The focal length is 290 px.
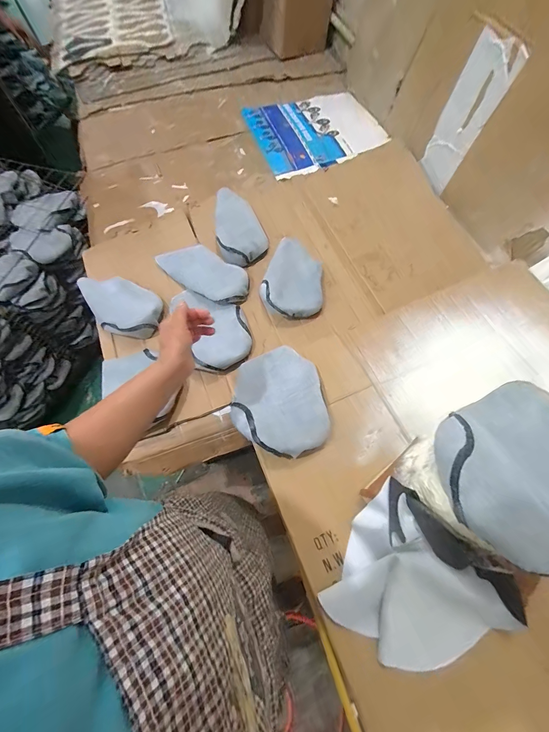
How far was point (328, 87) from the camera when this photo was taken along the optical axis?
1.306 m

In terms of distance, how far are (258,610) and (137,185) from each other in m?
1.320

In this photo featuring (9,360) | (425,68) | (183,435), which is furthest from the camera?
(9,360)

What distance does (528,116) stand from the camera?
2.605ft

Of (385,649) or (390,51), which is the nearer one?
(385,649)

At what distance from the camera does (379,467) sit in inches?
21.70

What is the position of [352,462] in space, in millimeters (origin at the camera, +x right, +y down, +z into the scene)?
(149, 186, 564)

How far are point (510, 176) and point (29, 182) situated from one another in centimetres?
181.2

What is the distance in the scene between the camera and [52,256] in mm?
1129

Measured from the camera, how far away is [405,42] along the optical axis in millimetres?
990

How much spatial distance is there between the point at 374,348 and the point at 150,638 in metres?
0.627

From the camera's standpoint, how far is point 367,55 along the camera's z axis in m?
1.124

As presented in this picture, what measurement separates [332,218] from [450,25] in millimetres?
651

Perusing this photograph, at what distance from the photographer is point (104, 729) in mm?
148

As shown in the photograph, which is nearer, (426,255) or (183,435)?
(183,435)

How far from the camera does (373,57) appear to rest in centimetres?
108.1

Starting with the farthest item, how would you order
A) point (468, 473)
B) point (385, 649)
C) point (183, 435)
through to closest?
1. point (183, 435)
2. point (385, 649)
3. point (468, 473)

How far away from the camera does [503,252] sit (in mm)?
869

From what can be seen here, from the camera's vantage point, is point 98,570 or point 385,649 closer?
point 98,570

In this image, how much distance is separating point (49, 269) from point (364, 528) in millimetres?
1384

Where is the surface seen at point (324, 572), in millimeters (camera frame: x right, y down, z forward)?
(84, 346, 492)

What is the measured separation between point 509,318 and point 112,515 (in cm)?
85.0

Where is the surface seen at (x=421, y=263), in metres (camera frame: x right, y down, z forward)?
(0.498, -0.349, 0.994)
